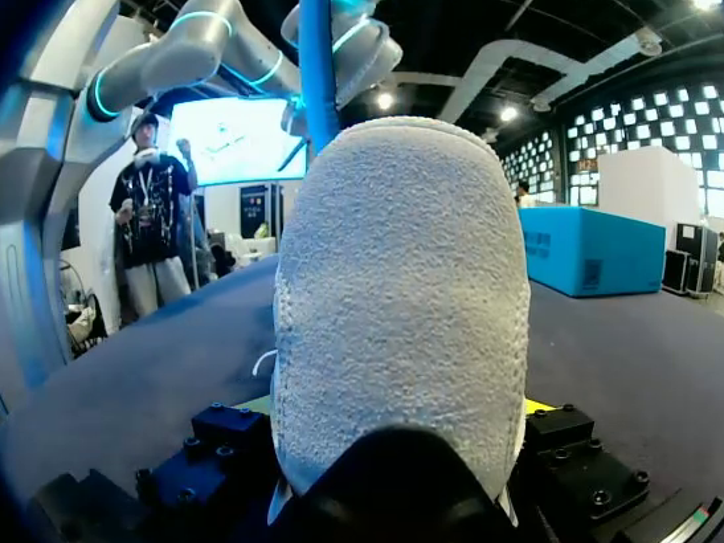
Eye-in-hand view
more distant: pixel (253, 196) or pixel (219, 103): pixel (253, 196)
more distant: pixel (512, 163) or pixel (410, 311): pixel (512, 163)
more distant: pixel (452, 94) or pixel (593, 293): pixel (452, 94)
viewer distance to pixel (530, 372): 0.17 m
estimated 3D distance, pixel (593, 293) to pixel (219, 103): 2.23 m
